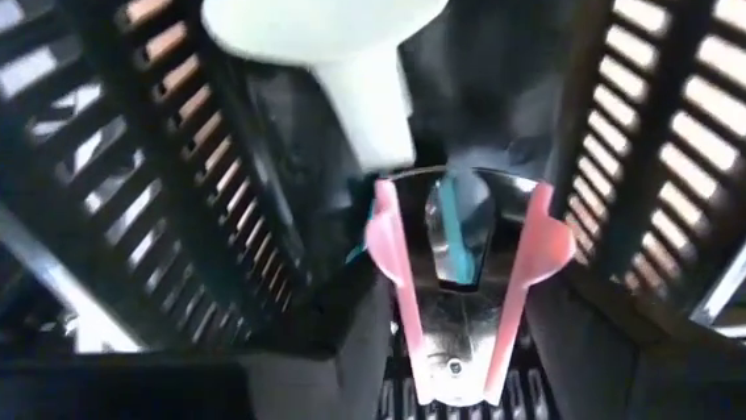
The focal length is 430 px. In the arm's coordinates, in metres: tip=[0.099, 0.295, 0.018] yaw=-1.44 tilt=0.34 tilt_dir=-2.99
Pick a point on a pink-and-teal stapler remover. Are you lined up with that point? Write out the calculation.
Pink-and-teal stapler remover: pixel (457, 274)
Going straight down, the gripper lands at: (463, 255)
Offset right in the picture ≈ -0.004 m
Offset up in the picture ≈ 0.010 m, ignoring height (the point only appears below the landing spot because of the viewpoint)
Picture right, in the arm's axes = (cos(yaw), sin(yaw)) = (cos(-1.44), sin(-1.44)) = (0.130, -0.991)
Picture up, in the arm's axes = (-sin(yaw), cos(yaw)) = (0.991, 0.130)
Move = offset right × picture right + offset up × picture up = -0.004 × (0.130, -0.991) + 0.010 × (0.991, 0.130) = (0.009, 0.005) m
New position = tip + move = (0.099, 0.295) + (0.009, 0.005) = (0.108, 0.300) m
Length of the move = √(0.009² + 0.005²) = 0.010 m
Lined up (within 0.02 m)? 0.010 < 0.02, so yes
